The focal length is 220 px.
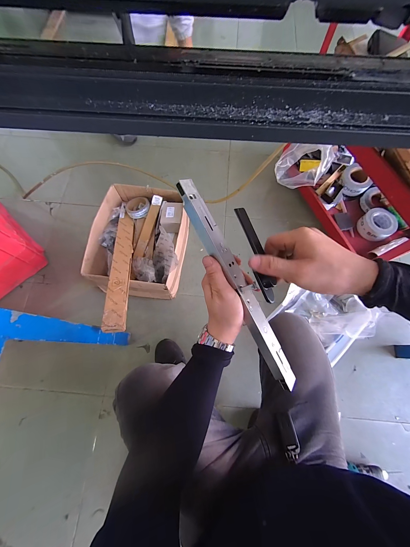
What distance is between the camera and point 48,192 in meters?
1.095

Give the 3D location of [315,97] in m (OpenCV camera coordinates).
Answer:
(0.067, -0.107, 0.131)

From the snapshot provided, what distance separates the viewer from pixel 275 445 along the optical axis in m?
0.432

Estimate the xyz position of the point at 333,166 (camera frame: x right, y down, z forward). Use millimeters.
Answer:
(596, -495, 997)

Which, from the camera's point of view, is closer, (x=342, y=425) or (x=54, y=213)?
(x=342, y=425)

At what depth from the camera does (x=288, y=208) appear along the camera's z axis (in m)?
1.033

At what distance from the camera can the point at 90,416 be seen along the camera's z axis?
82.5cm

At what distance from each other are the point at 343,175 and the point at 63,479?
5.456ft

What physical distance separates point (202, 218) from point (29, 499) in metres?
1.126

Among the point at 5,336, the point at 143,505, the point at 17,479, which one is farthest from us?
the point at 17,479

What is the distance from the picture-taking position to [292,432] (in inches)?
17.27

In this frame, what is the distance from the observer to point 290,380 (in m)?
0.342

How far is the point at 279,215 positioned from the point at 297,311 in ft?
1.560

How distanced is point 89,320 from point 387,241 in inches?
52.81

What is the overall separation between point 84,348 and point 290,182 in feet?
3.721

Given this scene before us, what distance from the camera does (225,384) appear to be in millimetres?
815

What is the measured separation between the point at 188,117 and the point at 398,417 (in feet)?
3.811

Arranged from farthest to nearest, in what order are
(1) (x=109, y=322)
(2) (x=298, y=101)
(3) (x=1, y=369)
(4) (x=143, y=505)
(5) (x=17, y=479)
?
(3) (x=1, y=369) → (5) (x=17, y=479) → (1) (x=109, y=322) → (4) (x=143, y=505) → (2) (x=298, y=101)

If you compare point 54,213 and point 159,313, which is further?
point 54,213

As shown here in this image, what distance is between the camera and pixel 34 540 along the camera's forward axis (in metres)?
0.714

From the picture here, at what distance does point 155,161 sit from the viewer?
4.036 feet

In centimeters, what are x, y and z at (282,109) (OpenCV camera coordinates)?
(4.9, -10.5, 13.8)

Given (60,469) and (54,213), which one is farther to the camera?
(54,213)
